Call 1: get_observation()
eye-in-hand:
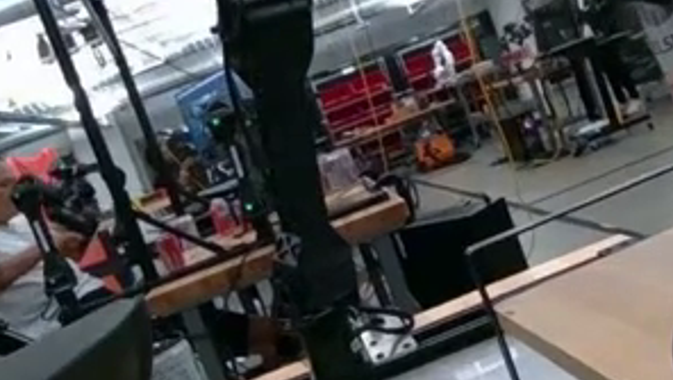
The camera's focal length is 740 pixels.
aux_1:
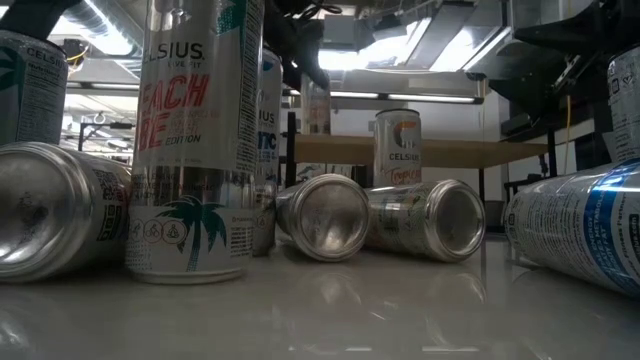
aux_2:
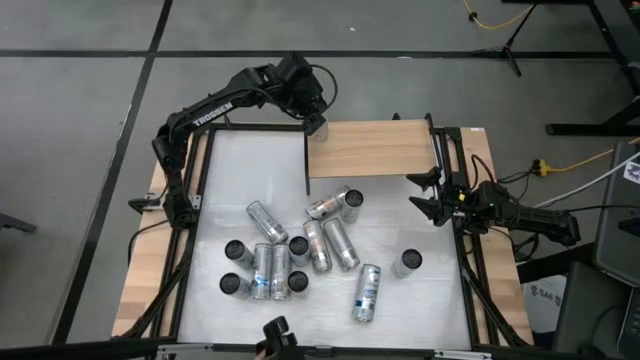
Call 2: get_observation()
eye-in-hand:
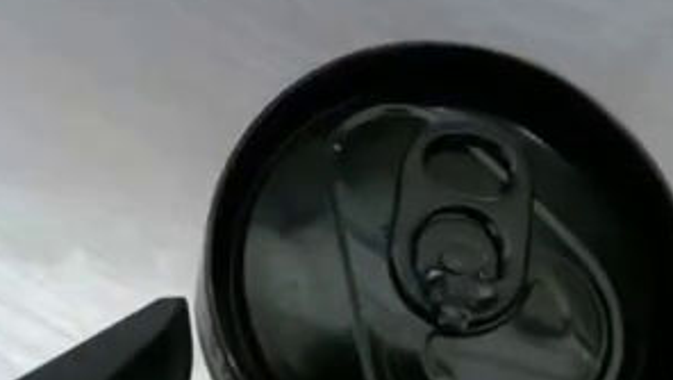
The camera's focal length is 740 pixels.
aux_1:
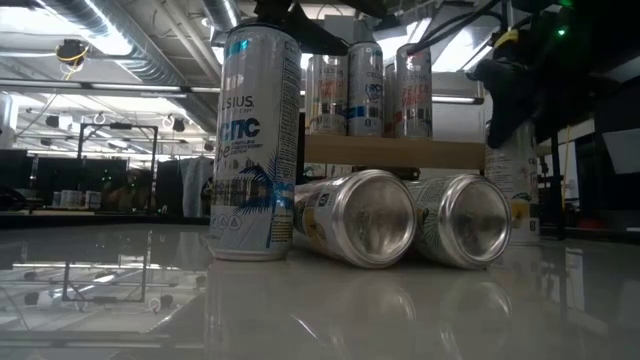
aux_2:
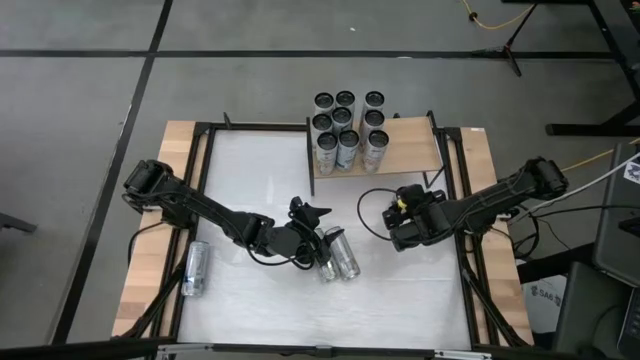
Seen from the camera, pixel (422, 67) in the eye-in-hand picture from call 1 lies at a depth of 5.0 metres.
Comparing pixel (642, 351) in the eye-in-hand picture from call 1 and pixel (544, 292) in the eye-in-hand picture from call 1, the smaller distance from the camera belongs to pixel (642, 351) in the eye-in-hand picture from call 1.
